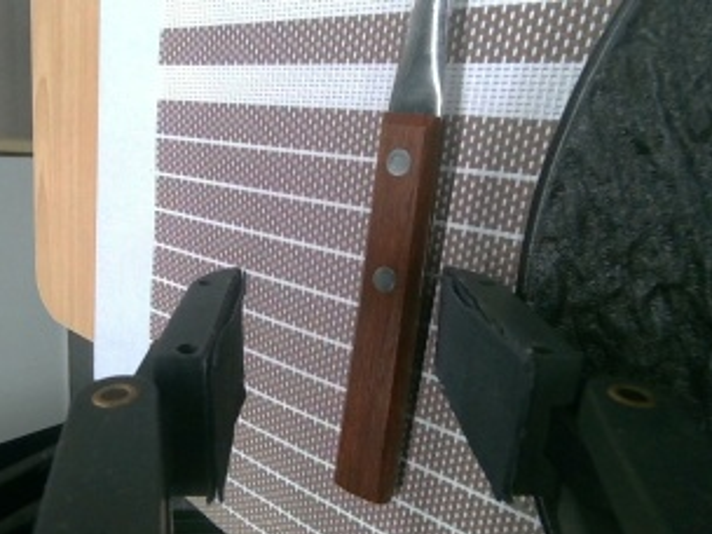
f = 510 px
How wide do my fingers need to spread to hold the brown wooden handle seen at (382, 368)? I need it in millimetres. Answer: 14 millimetres
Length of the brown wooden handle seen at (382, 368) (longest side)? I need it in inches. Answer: 3.8 inches
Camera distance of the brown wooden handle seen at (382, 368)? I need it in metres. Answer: 0.125 metres
